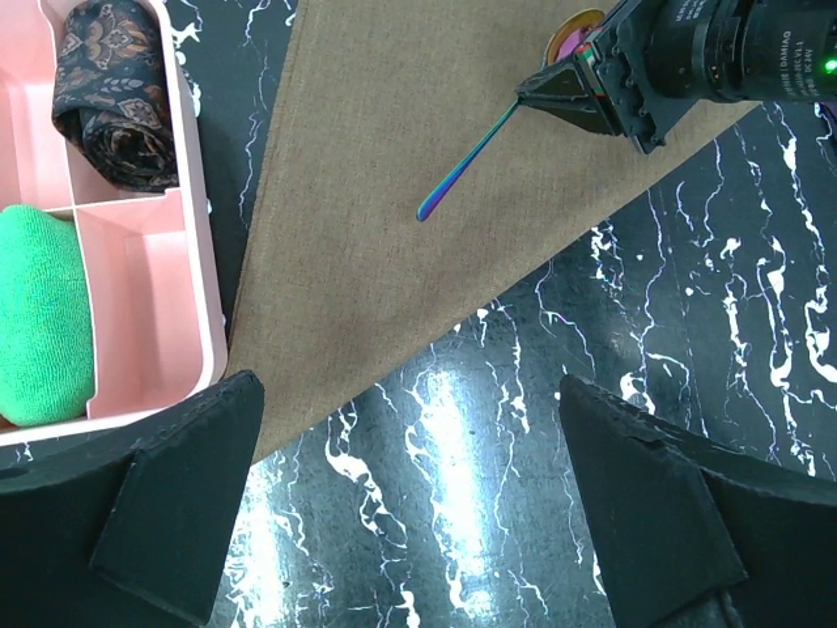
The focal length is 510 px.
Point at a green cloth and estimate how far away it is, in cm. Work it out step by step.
Location: (47, 382)
Endpoints: (47, 215), (47, 423)
Size in the image = 423 - 215 = 208 px
Real size: about 10.7 cm
Distance = focal length * real size / size in the image = 510 * 10.7 / 208 = 26.2 cm
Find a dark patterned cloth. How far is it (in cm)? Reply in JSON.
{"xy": [111, 111], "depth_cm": 26.5}
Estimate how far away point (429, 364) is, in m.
0.36
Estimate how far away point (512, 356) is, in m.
0.37
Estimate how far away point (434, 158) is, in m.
0.37
